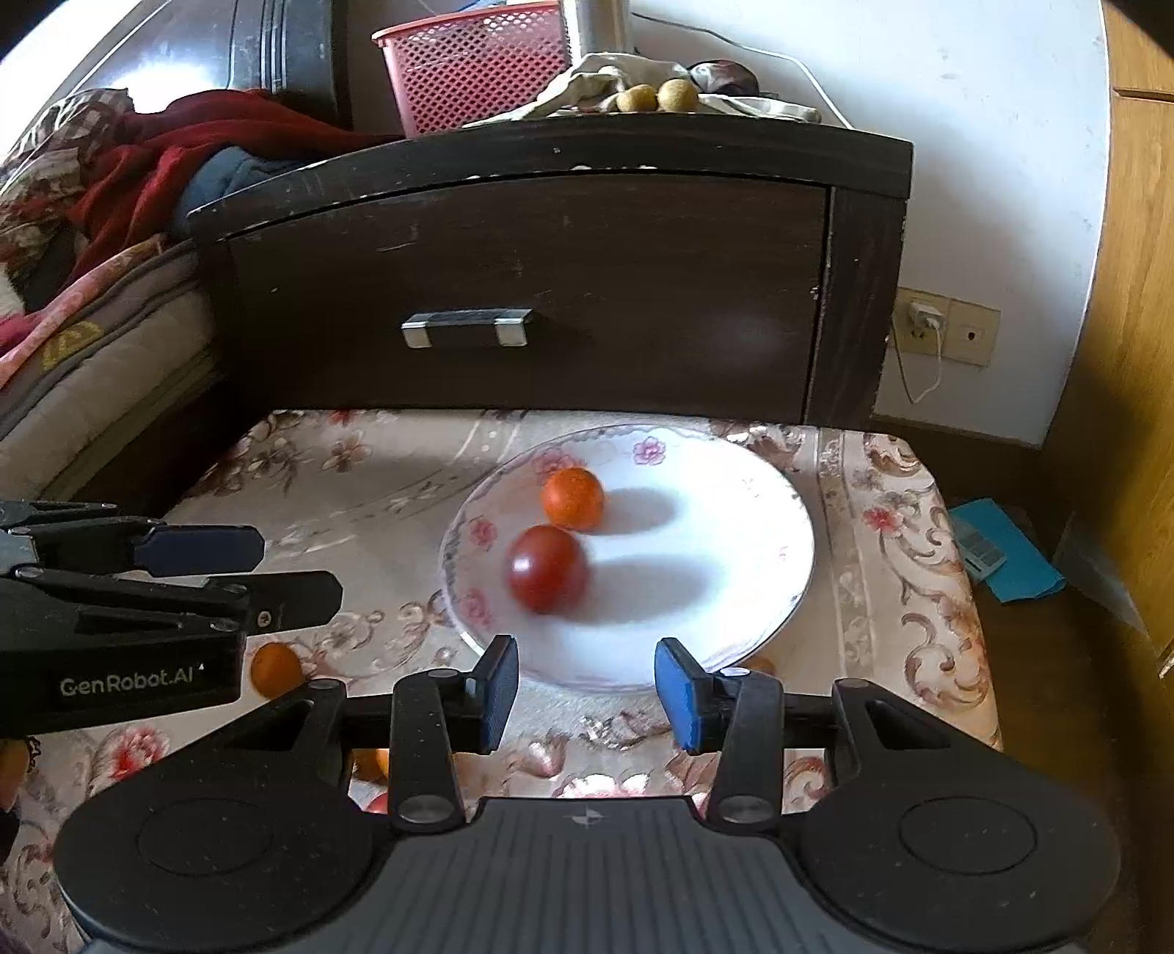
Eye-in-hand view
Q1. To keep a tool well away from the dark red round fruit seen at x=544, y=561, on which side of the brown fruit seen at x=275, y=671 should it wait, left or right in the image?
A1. left

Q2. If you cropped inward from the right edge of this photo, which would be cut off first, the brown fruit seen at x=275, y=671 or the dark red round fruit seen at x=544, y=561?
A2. the dark red round fruit

